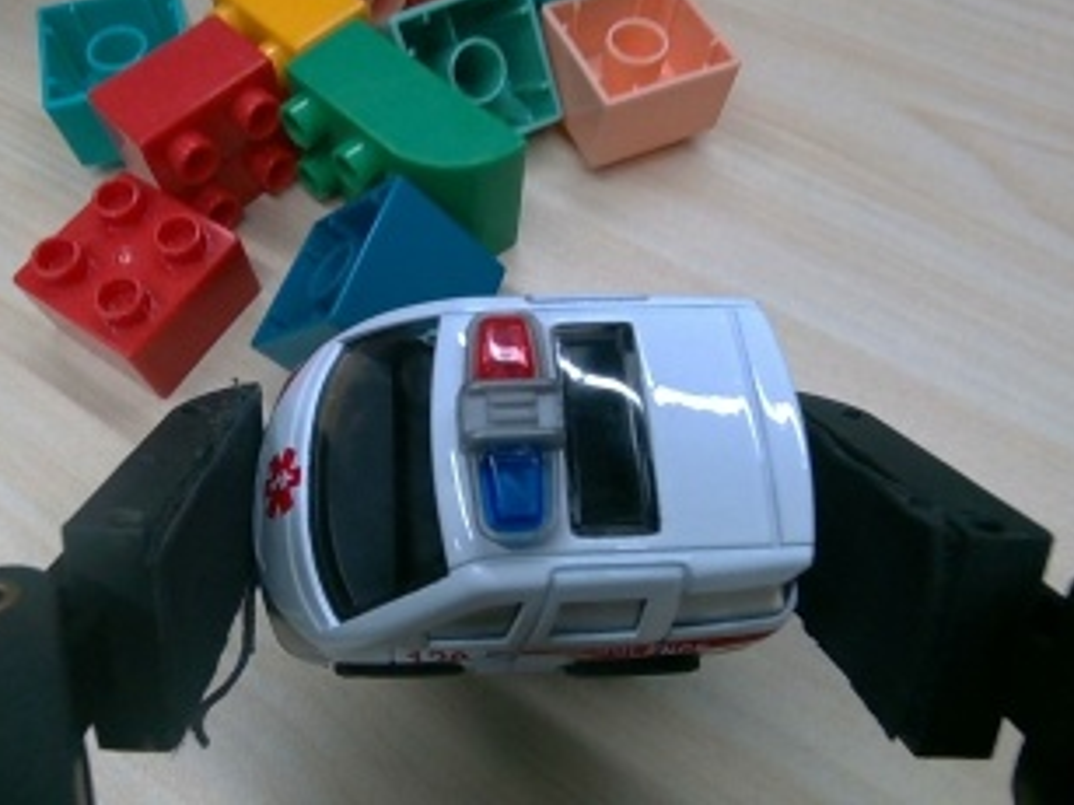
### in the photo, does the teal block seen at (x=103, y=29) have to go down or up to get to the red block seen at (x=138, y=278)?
Down

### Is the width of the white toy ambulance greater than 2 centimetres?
Yes

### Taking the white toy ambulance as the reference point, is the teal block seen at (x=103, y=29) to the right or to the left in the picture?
Left

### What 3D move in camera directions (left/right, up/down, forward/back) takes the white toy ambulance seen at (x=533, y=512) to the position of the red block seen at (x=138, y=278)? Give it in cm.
6.5 centimetres left, 3.1 centimetres up, 7.5 centimetres forward

